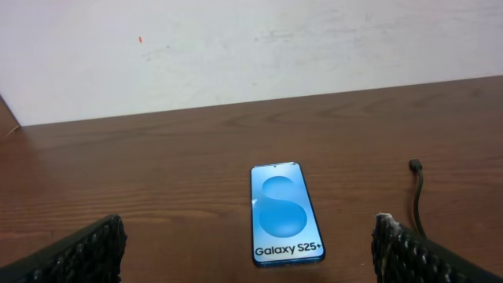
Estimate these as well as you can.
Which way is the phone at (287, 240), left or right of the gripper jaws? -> right
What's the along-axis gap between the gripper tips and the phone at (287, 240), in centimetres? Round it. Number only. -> 13
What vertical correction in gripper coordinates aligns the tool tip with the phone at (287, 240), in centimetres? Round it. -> down by 14
